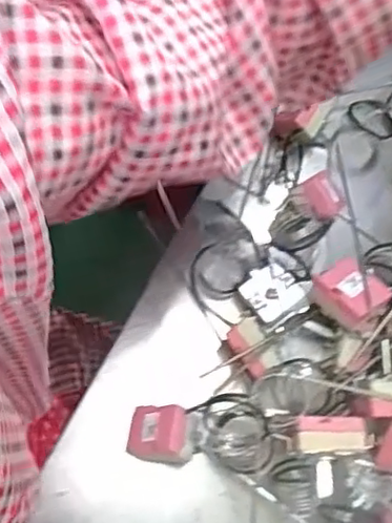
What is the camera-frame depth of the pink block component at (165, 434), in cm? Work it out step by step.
Edge pixels: (127, 440), (195, 440)
Physical size parallel to the image plane ≈ 4.9 cm
Size in the image = 195 − 127 = 68 px
Focal length ≈ 650 px
Depth = focal length × physical size / size in the image = 650 × 4.9 / 68 = 46.8 cm
